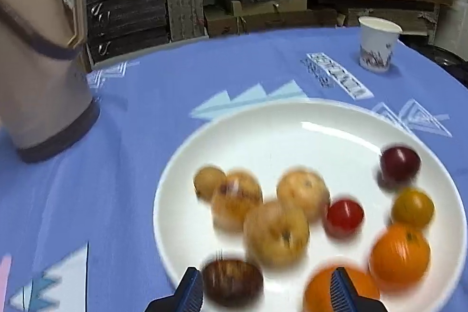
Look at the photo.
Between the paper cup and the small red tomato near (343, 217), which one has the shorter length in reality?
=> The small red tomato
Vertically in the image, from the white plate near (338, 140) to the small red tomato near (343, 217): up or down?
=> Down
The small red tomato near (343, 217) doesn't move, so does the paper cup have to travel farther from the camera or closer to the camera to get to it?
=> Closer
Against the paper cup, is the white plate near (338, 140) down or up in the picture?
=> Down
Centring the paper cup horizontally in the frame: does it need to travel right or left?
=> Left
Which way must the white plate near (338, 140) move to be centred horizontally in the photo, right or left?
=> Left
